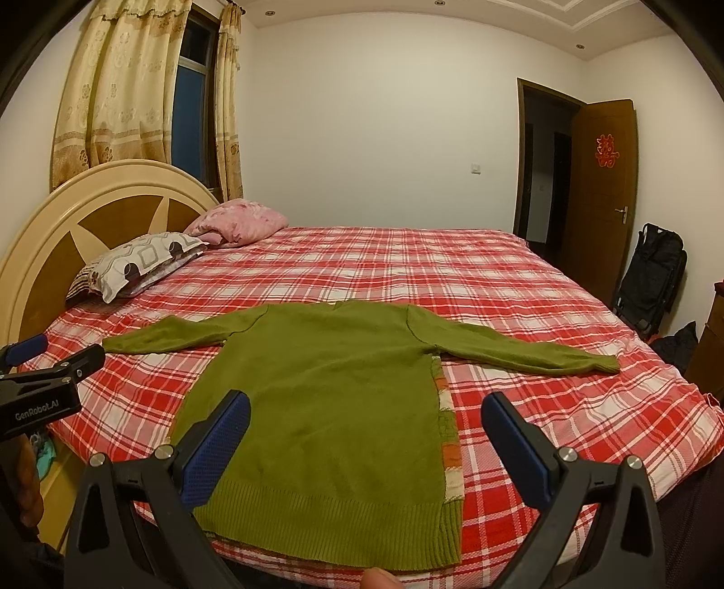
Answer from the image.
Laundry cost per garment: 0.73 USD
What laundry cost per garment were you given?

0.73 USD

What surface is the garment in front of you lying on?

It is lying on a bed with a red and white plaid cover.

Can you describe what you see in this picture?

A green long-sleeved sweater is spread out on a bed in a bedroom, with gripper jaws in the foreground, pillows by the headboard and an open door at the back.

The point near (326,520) is how far from the camera in cm? Digits only.

22.6

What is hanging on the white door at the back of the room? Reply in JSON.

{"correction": "The door is brown, not white", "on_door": "a red decoration"}

